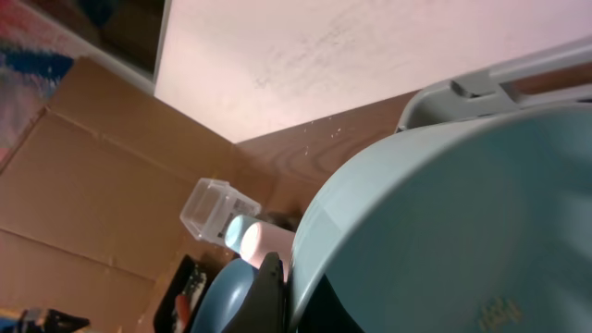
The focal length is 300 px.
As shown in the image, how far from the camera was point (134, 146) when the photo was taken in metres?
1.100

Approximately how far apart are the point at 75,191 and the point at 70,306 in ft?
1.285

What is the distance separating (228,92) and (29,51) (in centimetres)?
74.4

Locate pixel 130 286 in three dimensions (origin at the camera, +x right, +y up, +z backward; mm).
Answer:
(-595, -444, -1091)

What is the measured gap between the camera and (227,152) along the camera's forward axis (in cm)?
125.6

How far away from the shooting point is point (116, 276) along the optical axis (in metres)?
1.070

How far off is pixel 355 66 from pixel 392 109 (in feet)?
0.282

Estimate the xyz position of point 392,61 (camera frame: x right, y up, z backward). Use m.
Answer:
(0.134, 0.139, -0.402)

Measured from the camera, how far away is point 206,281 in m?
0.715

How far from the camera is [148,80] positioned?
1123 millimetres

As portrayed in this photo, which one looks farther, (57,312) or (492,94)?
(57,312)

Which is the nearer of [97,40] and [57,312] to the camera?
[57,312]

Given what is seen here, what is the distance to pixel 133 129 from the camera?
109.9 cm

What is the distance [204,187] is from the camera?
2.992 feet

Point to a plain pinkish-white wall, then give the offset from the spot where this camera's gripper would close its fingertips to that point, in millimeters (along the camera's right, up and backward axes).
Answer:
[351,55], offset (84, 191, -334)

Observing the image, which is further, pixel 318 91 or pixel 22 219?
pixel 22 219

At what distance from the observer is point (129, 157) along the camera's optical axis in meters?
1.092

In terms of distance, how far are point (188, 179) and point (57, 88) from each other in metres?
0.526
